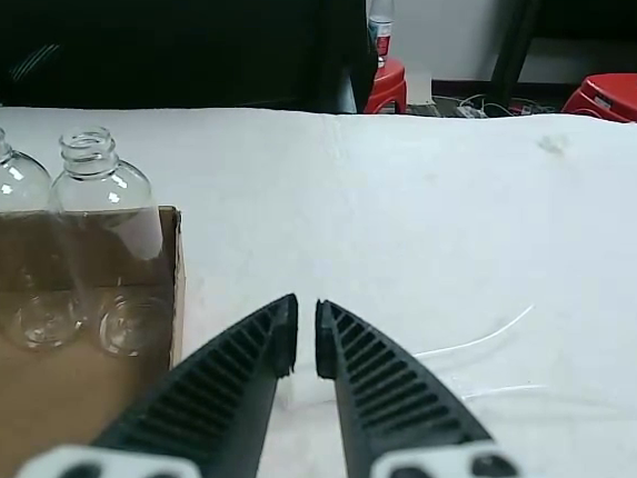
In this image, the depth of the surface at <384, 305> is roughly 29.1cm.
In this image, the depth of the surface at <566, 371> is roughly 26.4cm.
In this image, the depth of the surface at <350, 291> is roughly 29.7cm.
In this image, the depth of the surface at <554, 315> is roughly 29.5cm.
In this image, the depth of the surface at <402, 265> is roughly 31.9cm.
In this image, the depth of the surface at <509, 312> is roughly 29.3cm.
